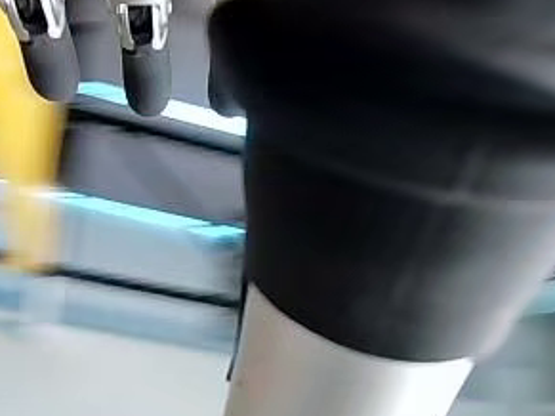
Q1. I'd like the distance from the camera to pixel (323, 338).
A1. ~4.9 inches.

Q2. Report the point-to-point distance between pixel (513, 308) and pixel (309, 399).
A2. ~1.9 inches.

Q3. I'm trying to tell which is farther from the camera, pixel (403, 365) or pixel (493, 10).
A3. Pixel (403, 365).

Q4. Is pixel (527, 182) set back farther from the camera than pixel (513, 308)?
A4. Nope.

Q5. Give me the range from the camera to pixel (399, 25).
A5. ~2.7 inches.

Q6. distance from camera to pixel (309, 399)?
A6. ~5.3 inches.

